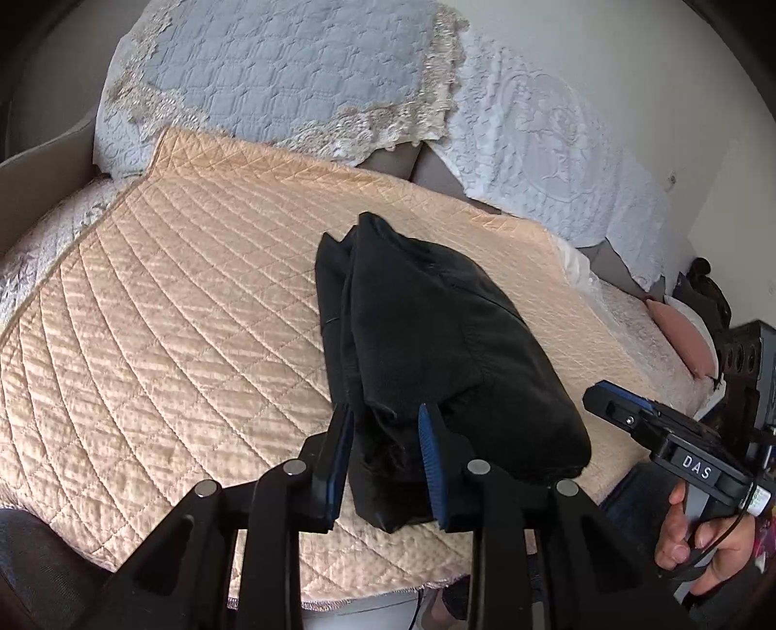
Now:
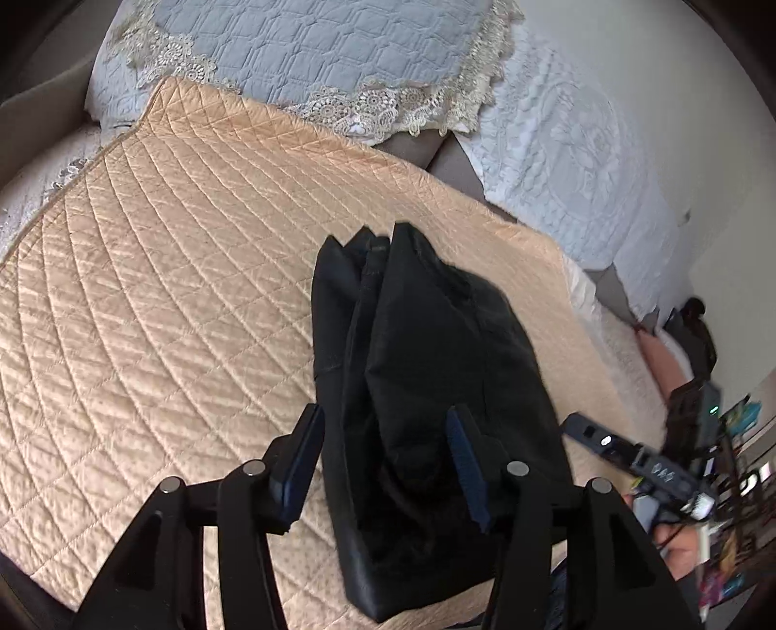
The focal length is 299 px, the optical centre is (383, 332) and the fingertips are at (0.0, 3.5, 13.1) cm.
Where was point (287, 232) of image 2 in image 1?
[291, 240]
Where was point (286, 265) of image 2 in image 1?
[292, 262]
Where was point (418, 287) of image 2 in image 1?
[386, 261]
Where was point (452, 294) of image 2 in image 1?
[417, 262]
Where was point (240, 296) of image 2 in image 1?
[256, 285]
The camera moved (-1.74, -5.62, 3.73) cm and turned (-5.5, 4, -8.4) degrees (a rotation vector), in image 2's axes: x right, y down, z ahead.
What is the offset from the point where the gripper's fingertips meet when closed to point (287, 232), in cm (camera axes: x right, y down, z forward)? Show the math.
In image 1: (291, 240)
Lens distortion: small
Corrected for the turn = (291, 240) rotated by (5.5, -4, 8.4) degrees = (281, 190)
Parallax in y = 190 - 232 = -42 px
Pixels from centre = 190 - 332 = -142 px
Depth = (focal length * move down - pixels from centre * move ahead) / parallax = (299 * (-5.62) - (-142) * 3.73) / (-42) = (-1680.38 - (-529.66)) / (-42) = -1150.72 / (-42) = 27.4 cm
Right of the camera: about -9.6 cm
Down from the camera: about -10.0 cm
Offset = (right, down, depth) - fingertips = (-9.6, -10.0, 27.4) - (0.0, 3.5, 13.1) = (-9.6, -13.5, 14.3) cm
If I closed now, would that point be between the fingertips? no
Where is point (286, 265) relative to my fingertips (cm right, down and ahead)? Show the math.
In image 1: (292, 262)
Lens distortion: small
Corrected for the turn = (292, 262) rotated by (5.5, -4, 8.4) degrees = (280, 214)
Parallax in y = 214 - 265 = -51 px
Pixels from centre = 214 - 332 = -118 px
Depth = (focal length * move down - pixels from centre * move ahead) / parallax = (299 * (-5.62) - (-118) * 3.73) / (-51) = (-1680.38 - (-440.14)) / (-51) = -1240.24 / (-51) = 24.3 cm
Right of the camera: about -8.4 cm
Down from the camera: about -5.8 cm
Offset = (right, down, depth) - fingertips = (-8.4, -5.8, 24.3) - (0.0, 3.5, 13.1) = (-8.4, -9.3, 11.2) cm
If I closed now, would that point be between the fingertips? no
